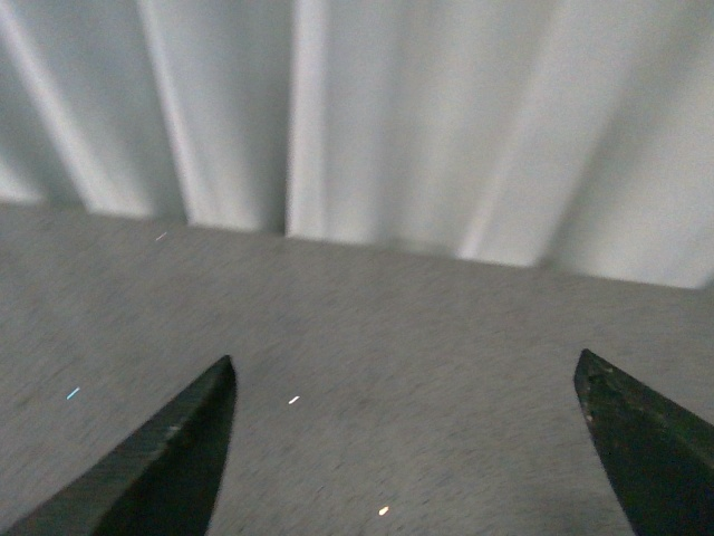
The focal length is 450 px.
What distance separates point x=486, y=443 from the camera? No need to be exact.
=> 0.37m
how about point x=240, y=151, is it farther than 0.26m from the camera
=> yes
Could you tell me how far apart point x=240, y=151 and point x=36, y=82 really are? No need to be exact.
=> 0.20m
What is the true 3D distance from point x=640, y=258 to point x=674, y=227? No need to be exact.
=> 0.05m
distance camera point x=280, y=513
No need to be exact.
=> 0.32m
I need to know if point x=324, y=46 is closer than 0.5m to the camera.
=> yes
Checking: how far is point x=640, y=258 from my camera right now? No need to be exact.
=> 0.48m
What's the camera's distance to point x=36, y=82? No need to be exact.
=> 0.42m
